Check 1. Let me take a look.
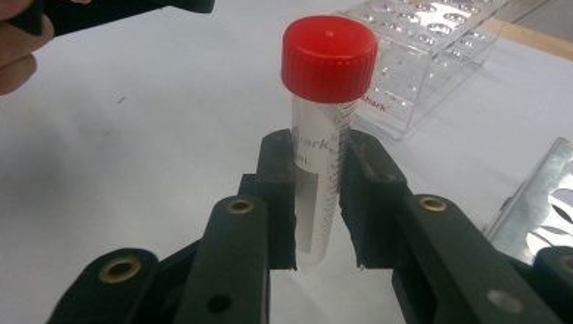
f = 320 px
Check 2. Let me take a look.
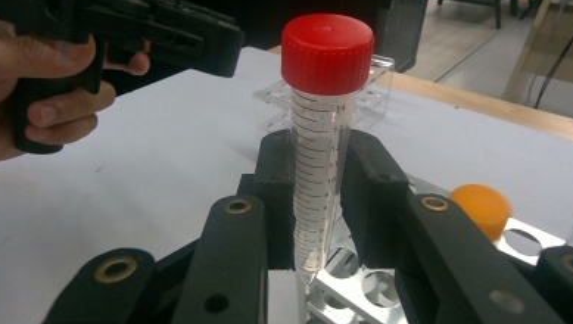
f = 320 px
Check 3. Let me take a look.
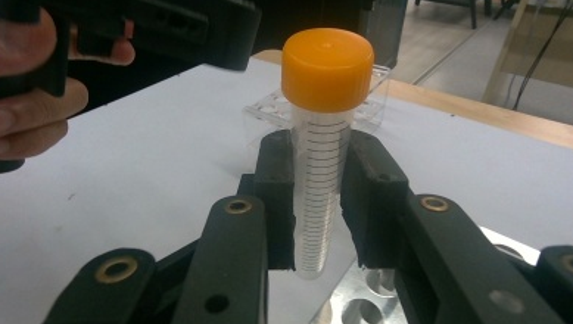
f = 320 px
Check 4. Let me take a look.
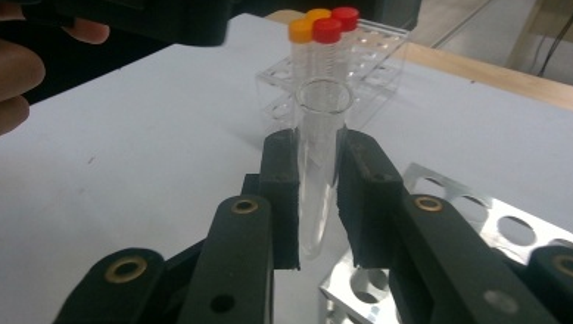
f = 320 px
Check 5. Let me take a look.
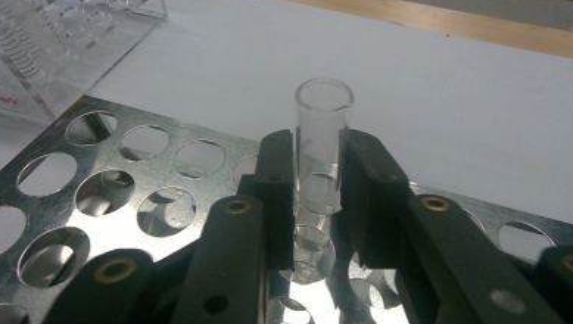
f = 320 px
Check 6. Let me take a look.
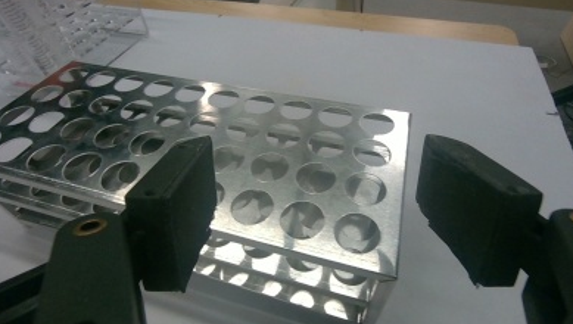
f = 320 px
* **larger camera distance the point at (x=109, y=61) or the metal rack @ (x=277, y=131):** the point at (x=109, y=61)
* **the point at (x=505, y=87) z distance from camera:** 0.312m
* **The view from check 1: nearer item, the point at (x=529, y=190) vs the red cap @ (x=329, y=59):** the red cap @ (x=329, y=59)
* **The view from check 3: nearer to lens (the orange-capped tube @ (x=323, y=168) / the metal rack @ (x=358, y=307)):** the orange-capped tube
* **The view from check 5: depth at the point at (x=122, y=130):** 0.129m
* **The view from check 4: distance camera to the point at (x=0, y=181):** 0.305m
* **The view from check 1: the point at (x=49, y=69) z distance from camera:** 0.305m
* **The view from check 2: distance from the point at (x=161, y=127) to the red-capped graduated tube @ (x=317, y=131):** 0.371m
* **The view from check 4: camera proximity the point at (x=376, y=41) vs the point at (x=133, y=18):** the point at (x=133, y=18)
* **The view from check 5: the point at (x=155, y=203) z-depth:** 0.108m
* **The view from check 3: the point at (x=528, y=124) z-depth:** 0.423m
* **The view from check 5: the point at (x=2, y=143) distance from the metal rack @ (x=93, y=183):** 0.160m
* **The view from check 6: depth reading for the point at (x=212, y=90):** 0.202m
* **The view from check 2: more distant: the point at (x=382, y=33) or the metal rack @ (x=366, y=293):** the point at (x=382, y=33)
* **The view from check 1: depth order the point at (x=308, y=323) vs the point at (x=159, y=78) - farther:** the point at (x=159, y=78)
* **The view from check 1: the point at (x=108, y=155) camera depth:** 0.232m
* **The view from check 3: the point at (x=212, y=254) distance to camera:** 0.058m
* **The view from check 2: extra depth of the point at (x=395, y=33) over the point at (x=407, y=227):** 1.592m
